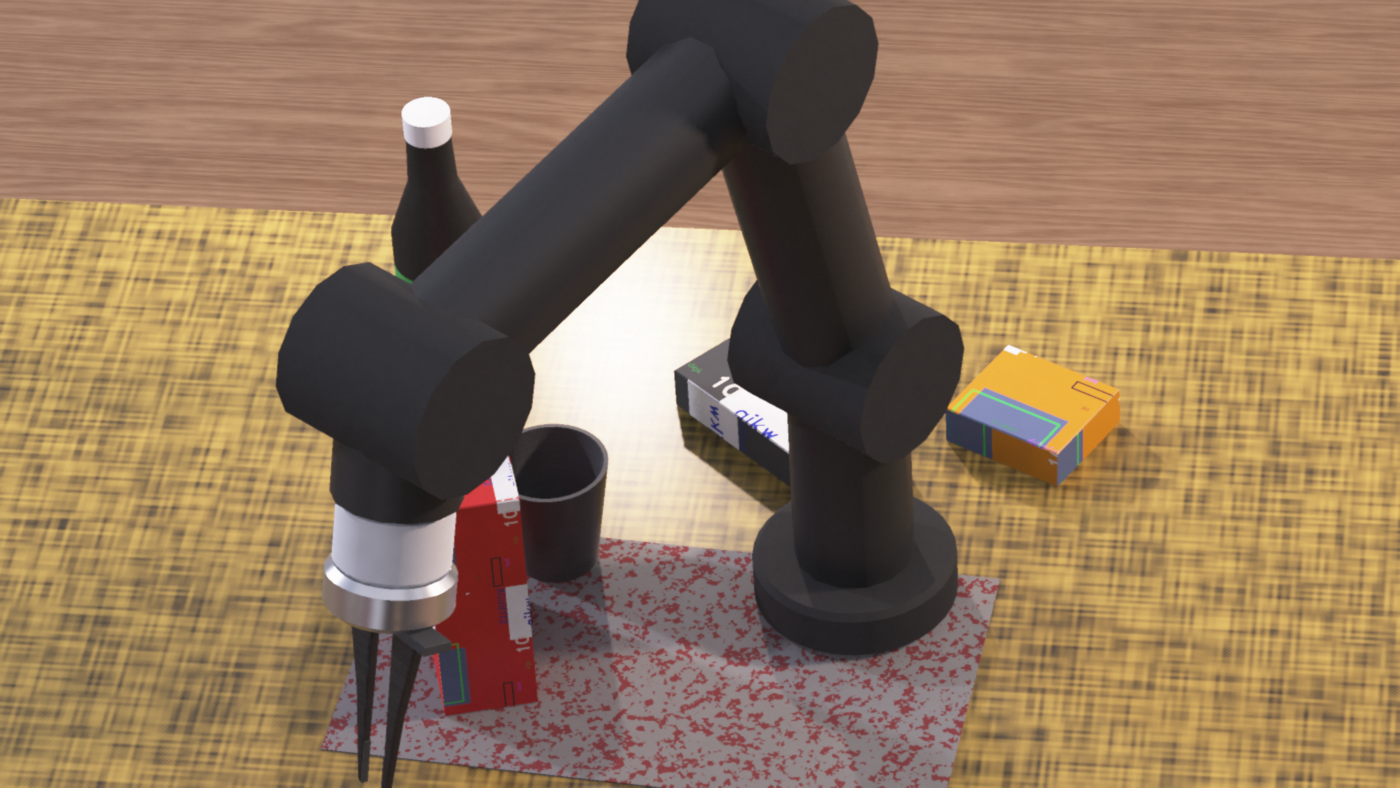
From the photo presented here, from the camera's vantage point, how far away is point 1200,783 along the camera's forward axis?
3.45m

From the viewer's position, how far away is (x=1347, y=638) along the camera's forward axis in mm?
3539

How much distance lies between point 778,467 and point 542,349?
0.21 meters

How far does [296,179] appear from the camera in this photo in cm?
501.2

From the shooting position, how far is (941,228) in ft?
16.13

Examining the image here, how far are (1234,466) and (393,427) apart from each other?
2.469 ft

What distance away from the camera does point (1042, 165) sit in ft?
16.32

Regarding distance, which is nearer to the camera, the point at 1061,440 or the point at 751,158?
the point at 751,158

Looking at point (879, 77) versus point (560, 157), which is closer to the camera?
point (560, 157)

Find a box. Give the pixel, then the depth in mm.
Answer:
(1032,415), 3669 mm

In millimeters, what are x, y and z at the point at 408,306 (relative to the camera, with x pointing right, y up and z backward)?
(-159, 48, -3135)

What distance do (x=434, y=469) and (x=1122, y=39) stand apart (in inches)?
81.84

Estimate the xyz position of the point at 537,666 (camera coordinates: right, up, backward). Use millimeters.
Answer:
(-100, -168, -3554)

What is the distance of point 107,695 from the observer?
355.5cm

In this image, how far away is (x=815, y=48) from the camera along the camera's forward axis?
3208mm

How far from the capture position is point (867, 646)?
139.28 inches

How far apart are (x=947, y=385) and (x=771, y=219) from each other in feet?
0.69

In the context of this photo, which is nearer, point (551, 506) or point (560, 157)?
point (560, 157)
